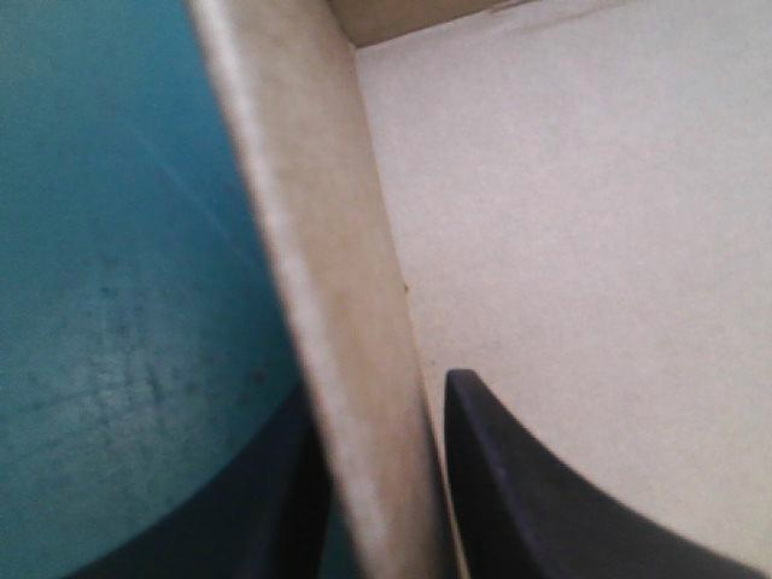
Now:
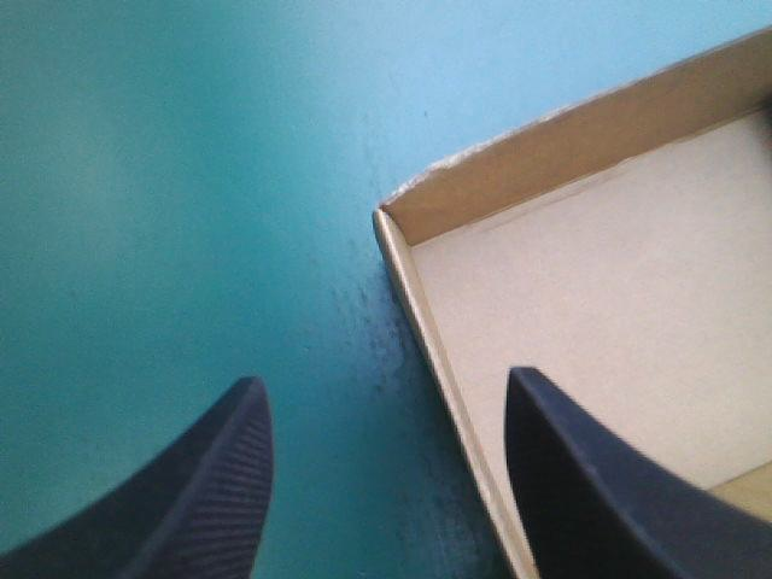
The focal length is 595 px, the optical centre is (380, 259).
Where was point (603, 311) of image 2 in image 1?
[762, 220]
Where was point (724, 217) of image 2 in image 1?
out of view
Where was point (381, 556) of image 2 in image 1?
out of view
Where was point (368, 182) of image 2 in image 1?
out of view
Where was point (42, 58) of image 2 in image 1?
out of view
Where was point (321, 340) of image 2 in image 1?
[147, 244]
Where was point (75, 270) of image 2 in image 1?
out of view
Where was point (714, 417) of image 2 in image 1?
out of view
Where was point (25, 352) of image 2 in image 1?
out of view
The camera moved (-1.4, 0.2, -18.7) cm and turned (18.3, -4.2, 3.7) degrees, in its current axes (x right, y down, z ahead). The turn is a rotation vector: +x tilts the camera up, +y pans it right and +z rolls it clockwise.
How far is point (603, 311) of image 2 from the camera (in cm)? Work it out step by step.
Same point in image 1: (762, 220)
Lens distortion: small
Corrected for the turn = (762, 220) rotated by (-18.3, 4.2, -3.7) degrees = (840, 388)
Disparity in x = 840 − 603 = 237 px
Pixels from centre = 840 − 380 = 460 px
Depth = (focal length × move right − pixels from centre × move ahead) ÷ disparity = (595 × (-1.4) − 460 × (-18.7)) ÷ 237 = (-833 − (-8602)) ÷ 237 = 7769 ÷ 237 = 32.8 cm
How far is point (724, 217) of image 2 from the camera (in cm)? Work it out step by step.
Same point in image 1: out of view, so can't triangulate
Depth by eye ≈ 33.9 cm
